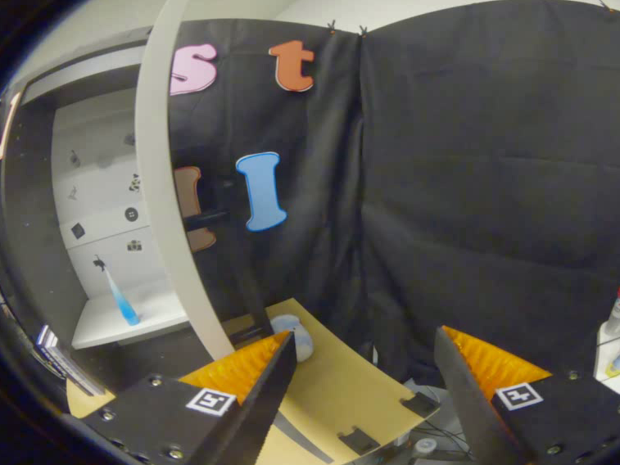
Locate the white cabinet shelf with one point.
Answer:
(117,322)

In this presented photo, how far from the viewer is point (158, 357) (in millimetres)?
556

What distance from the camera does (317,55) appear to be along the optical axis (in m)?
0.472

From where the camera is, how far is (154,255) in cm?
65.5

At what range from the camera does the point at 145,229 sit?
63.8 centimetres
